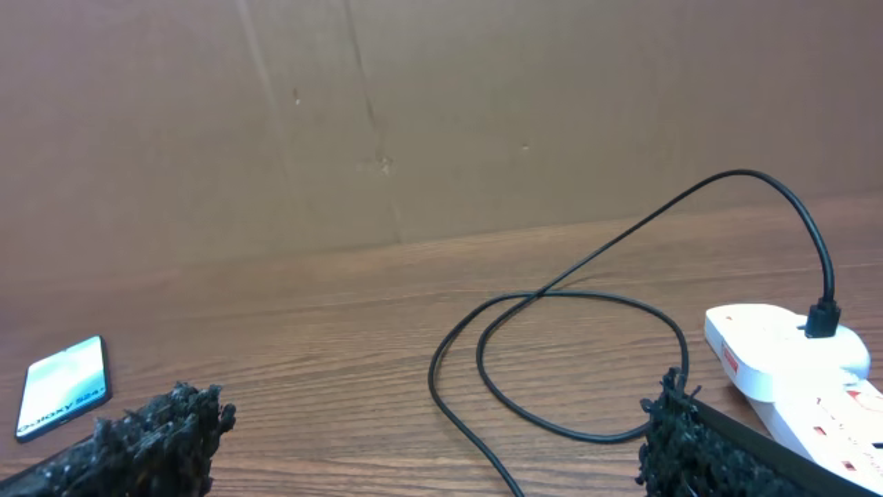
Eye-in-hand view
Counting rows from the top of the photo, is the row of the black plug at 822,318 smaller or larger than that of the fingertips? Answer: The row number is smaller for the black plug at 822,318.
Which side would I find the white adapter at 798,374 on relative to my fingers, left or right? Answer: For the white adapter at 798,374, it's right.
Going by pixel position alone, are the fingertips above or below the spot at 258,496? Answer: In the 2D image, the fingertips are above the spot at 258,496.
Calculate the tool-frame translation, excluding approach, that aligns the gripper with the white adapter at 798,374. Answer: Go 8 inches to the right and 4 inches down.
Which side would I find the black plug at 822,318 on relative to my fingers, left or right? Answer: For the black plug at 822,318, it's right.
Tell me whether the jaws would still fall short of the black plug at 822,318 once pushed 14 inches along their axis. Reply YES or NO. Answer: NO
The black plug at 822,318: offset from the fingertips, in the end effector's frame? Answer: The hand-frame displacement from the fingertips to the black plug at 822,318 is 9 inches to the right, 3 inches down and 6 inches forward.
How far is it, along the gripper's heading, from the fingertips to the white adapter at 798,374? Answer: The white adapter at 798,374 is 5 inches ahead.
